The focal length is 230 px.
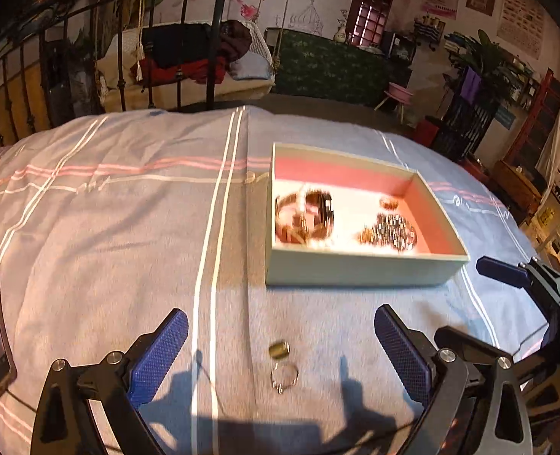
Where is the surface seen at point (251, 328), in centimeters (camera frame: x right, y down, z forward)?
(-2.1, 7.4, 15.9)

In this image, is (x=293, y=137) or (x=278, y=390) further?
(x=293, y=137)

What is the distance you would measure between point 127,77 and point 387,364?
1.70m

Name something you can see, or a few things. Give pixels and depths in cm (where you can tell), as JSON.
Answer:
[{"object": "thin silver ring", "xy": [283, 376]}, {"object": "gold band", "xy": [279, 348]}, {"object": "pale box", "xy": [358, 269], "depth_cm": 17.4}]

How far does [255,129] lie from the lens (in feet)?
1.23

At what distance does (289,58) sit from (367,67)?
991mm

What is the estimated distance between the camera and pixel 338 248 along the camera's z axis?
0.744 ft

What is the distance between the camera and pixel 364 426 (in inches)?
4.29

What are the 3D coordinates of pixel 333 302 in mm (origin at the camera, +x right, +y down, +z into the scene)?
(44, 61, 182)

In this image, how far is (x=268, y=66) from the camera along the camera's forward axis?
1275mm

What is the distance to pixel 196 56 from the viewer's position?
43.09 inches

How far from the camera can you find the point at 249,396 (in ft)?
0.40

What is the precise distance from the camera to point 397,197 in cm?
30.6

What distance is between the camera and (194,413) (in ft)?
0.35

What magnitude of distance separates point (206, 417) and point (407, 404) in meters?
0.15

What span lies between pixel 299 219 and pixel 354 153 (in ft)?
0.75

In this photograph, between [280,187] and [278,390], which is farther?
[280,187]

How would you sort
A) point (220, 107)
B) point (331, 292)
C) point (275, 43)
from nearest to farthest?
1. point (331, 292)
2. point (220, 107)
3. point (275, 43)
